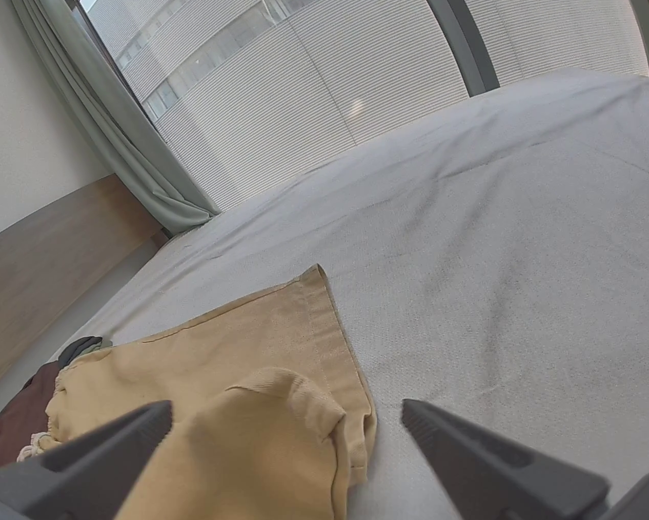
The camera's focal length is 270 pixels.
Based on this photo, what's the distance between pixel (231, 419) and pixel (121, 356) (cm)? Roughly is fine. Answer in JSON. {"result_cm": 33}
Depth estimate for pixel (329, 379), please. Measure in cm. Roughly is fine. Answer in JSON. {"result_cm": 16}
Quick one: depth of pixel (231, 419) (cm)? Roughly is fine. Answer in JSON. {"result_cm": 9}
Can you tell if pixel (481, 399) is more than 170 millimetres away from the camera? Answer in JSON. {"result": false}
